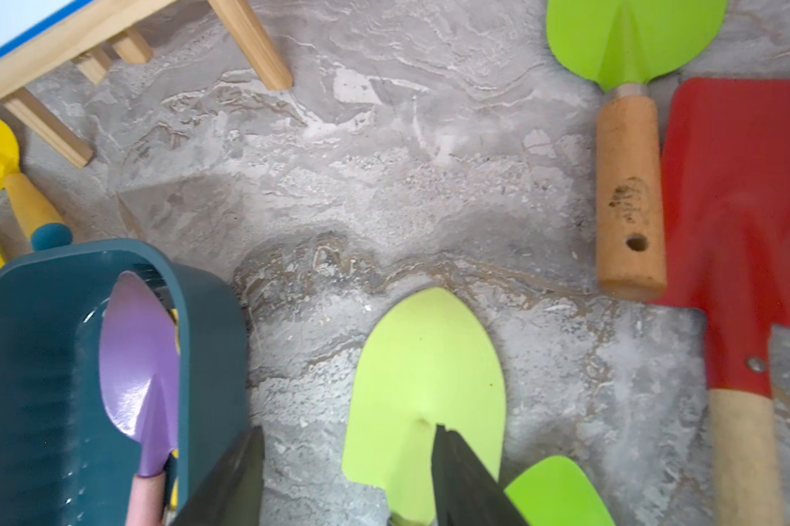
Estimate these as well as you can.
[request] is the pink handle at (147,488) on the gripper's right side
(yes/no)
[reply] No
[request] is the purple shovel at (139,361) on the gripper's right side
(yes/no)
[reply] No
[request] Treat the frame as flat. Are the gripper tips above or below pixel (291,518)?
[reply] Above
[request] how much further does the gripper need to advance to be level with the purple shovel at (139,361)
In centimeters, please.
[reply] ~10.7 centimeters
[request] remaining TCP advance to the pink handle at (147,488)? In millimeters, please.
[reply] ~68 millimeters
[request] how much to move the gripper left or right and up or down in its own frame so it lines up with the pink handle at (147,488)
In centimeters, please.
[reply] 11.7 centimeters to the left and 12.9 centimeters down
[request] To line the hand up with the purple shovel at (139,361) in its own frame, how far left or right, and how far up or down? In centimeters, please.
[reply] 12.8 centimeters to the left and 7.5 centimeters down
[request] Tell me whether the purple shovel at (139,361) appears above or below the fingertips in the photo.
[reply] Above
